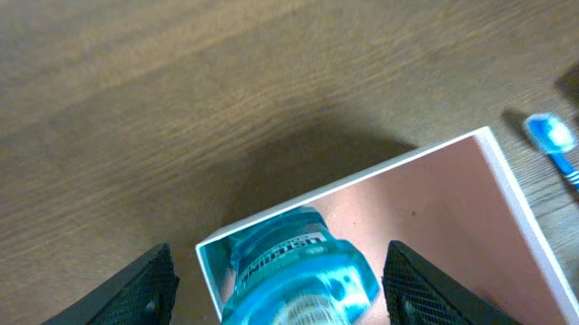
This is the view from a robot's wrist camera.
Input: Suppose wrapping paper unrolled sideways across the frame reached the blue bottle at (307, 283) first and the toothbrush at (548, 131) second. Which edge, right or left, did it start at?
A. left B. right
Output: A.
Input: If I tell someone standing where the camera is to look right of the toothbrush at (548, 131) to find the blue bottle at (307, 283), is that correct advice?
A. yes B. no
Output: B.
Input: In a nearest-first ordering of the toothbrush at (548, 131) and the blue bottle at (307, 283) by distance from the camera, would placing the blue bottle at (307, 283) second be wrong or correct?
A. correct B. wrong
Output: B.
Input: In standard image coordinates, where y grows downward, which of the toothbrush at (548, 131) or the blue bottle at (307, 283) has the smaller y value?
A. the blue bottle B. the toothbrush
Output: B.
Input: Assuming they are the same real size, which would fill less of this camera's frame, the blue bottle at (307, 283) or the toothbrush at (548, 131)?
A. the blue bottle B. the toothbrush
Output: B.
